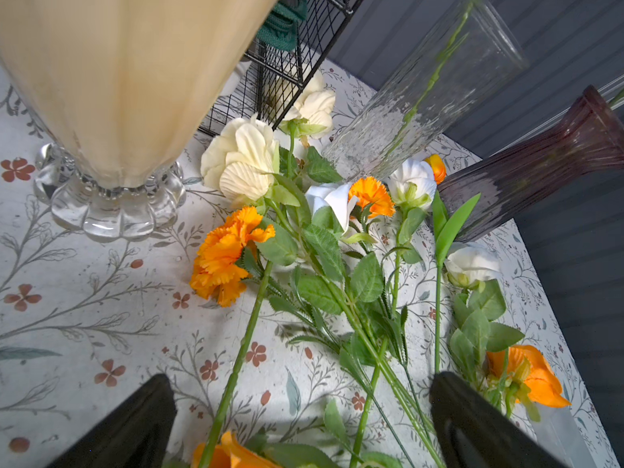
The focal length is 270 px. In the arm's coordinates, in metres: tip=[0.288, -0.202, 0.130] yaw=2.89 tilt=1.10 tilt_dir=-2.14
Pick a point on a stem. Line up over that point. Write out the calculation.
Stem: at (224, 406)
Where the gripper would land: (222, 394)
Error right in the image ≈ 0.001 m
Error up in the image ≈ -0.006 m
Image right, in the arm's axes = (cos(yaw), sin(yaw)) = (cos(2.89), sin(2.89)) = (-0.969, 0.249)
Image up, in the arm's axes = (-sin(yaw), cos(yaw)) = (-0.249, -0.969)
Move = error right * image right + error up * image up = 0.001 * (-0.969, 0.249) + (-0.006) * (-0.249, -0.969) = (0.001, 0.006) m
New position = tip + move = (0.288, -0.202) + (0.001, 0.006) = (0.289, -0.196) m
Distance to move = sqrt(0.001^2 + 0.006^2) = 0.006 m
Already lined up (within 0.02 m)? 0.006 < 0.02, so yes
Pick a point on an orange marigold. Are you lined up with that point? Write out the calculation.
Orange marigold: at (218, 274)
Where the gripper would land: (222, 394)
Error right in the image ≈ -0.015 m
Error up in the image ≈ 0.064 m
Image right, in the arm's axes = (cos(yaw), sin(yaw)) = (cos(2.89), sin(2.89)) = (-0.969, 0.249)
Image up, in the arm's axes = (-sin(yaw), cos(yaw)) = (-0.249, -0.969)
Move = error right * image right + error up * image up = -0.015 * (-0.969, 0.249) + 0.064 * (-0.249, -0.969) = (-0.001, -0.066) m
New position = tip + move = (0.288, -0.202) + (-0.001, -0.066) = (0.287, -0.268) m
Distance to move = sqrt((-0.001)^2 + (-0.066)^2) = 0.066 m
Lined up (within 0.02 m)? 0.066 >= 0.02, so no
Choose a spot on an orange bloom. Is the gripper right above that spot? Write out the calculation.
Orange bloom: at (368, 189)
Where the gripper would land: (222, 394)
Error right in the image ≈ 0.131 m
Error up in the image ≈ 0.185 m
Image right, in the arm's axes = (cos(yaw), sin(yaw)) = (cos(2.89), sin(2.89)) = (-0.969, 0.249)
Image up, in the arm's axes = (-sin(yaw), cos(yaw)) = (-0.249, -0.969)
Move = error right * image right + error up * image up = 0.131 * (-0.969, 0.249) + 0.185 * (-0.249, -0.969) = (-0.173, -0.147) m
New position = tip + move = (0.288, -0.202) + (-0.173, -0.147) = (0.115, -0.349) m
Distance to move = sqrt((-0.173)^2 + (-0.147)^2) = 0.227 m
Lined up (within 0.02 m)? 0.227 >= 0.02, so no
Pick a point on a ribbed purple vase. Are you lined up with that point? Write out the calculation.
Ribbed purple vase: at (587, 144)
Where the gripper would land: (222, 394)
Error right in the image ≈ 0.310 m
Error up in the image ≈ 0.214 m
Image right, in the arm's axes = (cos(yaw), sin(yaw)) = (cos(2.89), sin(2.89)) = (-0.969, 0.249)
Image up, in the arm's axes = (-sin(yaw), cos(yaw)) = (-0.249, -0.969)
Move = error right * image right + error up * image up = 0.310 * (-0.969, 0.249) + 0.214 * (-0.249, -0.969) = (-0.354, -0.130) m
New position = tip + move = (0.288, -0.202) + (-0.354, -0.130) = (-0.066, -0.332) m
Distance to move = sqrt((-0.354)^2 + (-0.130)^2) = 0.377 m
Lined up (within 0.02 m)? 0.377 >= 0.02, so no
